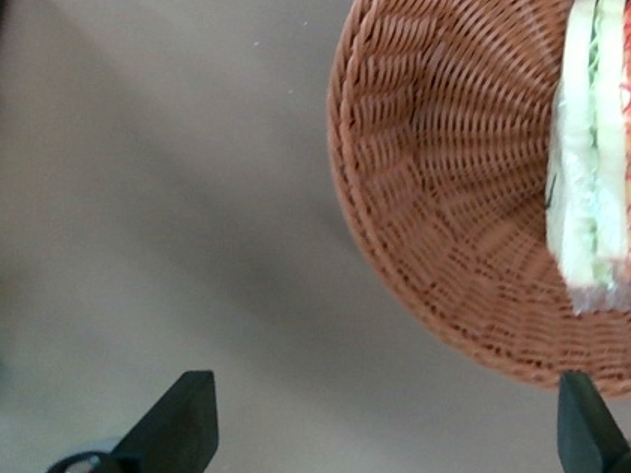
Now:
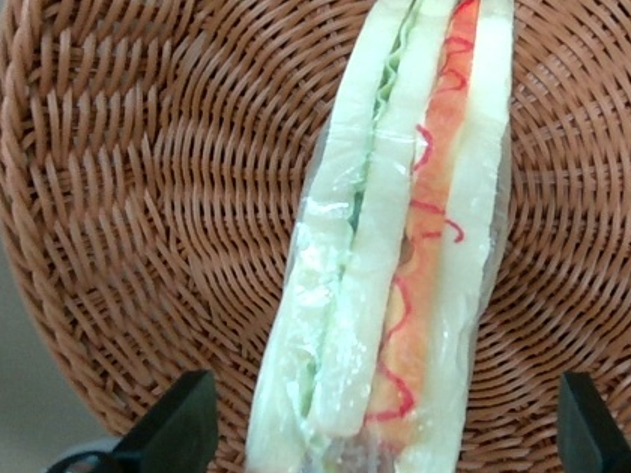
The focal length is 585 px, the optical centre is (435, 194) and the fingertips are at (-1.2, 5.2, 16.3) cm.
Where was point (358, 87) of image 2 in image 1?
[576, 66]
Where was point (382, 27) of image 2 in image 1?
[581, 24]
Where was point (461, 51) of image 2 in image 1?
out of view
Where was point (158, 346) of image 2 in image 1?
[431, 259]
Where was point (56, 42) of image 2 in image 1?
[365, 65]
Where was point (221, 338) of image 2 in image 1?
[466, 252]
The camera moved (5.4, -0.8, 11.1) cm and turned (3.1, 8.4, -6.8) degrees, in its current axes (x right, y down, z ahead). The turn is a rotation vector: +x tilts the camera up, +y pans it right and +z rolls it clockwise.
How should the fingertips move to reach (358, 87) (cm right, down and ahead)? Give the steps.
In image 1: (576, 66)
Lens distortion: small
With the camera's turn undone = (576, 66) rotated by (-3.1, -8.4, 6.8) degrees = (499, 114)
Disparity in x = 499 - 358 = 141 px
Pixels from centre = 499 - 435 = 64 px
Depth = (focal length * move right - pixels from centre * move ahead) / disparity = (585 * 5.4 - 64 * 11.1) / 141 = (3159 - 710.4) / 141 = 2448.6 / 141 = 17.4 cm
Right of the camera = (x - centre x) * depth / focal length = (358 - 435) * 17.4 / 585 = -2.3 cm
Down from the camera = (y - centre y) * depth / focal length = (87 - 194) * 17.4 / 585 = -3.2 cm
Offset = (right, down, depth) - fingertips = (-2.3, -3.2, 17.4) - (-1.2, 5.2, 16.3) = (-1.1, -8.4, 1.1) cm
Between the fingers? no
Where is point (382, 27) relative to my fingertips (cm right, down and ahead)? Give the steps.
In image 1: (581, 24)
Lens distortion: small
With the camera's turn undone = (581, 24) rotated by (-3.1, -8.4, 6.8) degrees = (508, 75)
Disparity in x = 508 - 382 = 126 px
Pixels from centre = 508 - 435 = 73 px
Depth = (focal length * move right - pixels from centre * move ahead) / disparity = (585 * 5.4 - 73 * 11.1) / 126 = (3159 - 810.3) / 126 = 2348.7 / 126 = 18.6 cm
Right of the camera = (x - centre x) * depth / focal length = (382 - 435) * 18.6 / 585 = -1.7 cm
Down from the camera = (y - centre y) * depth / focal length = (27 - 194) * 18.6 / 585 = -5.3 cm
Offset = (right, down, depth) - fingertips = (-1.7, -5.3, 18.6) - (-1.2, 5.2, 16.3) = (-0.5, -10.5, 2.3) cm
Between the fingers? no
